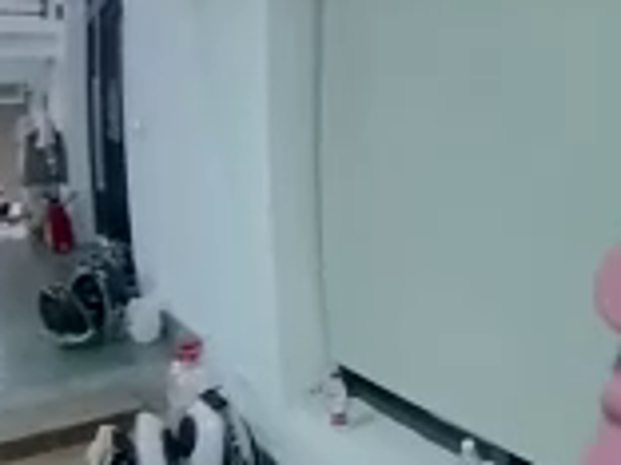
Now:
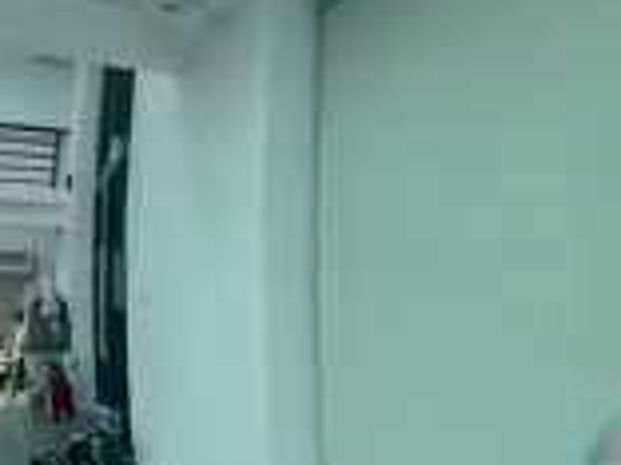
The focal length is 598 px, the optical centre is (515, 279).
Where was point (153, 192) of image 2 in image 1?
[149, 25]
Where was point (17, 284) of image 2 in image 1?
[10, 115]
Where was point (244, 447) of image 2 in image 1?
[248, 282]
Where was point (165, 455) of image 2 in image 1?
[168, 285]
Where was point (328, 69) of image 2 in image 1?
out of view
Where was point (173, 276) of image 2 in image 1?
[173, 113]
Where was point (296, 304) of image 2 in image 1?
[299, 146]
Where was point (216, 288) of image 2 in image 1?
[219, 127]
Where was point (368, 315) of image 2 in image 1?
[370, 161]
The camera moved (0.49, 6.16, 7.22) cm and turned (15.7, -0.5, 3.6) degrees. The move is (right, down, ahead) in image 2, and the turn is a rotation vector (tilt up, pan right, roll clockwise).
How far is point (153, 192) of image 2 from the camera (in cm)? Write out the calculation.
In image 1: (149, 25)
Lens distortion: too large to triangulate
Depth by eye ≈ 335.6 cm
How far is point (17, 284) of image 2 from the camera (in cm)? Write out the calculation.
In image 1: (10, 115)
Lens distortion: too large to triangulate
Depth by eye ≈ 543.2 cm
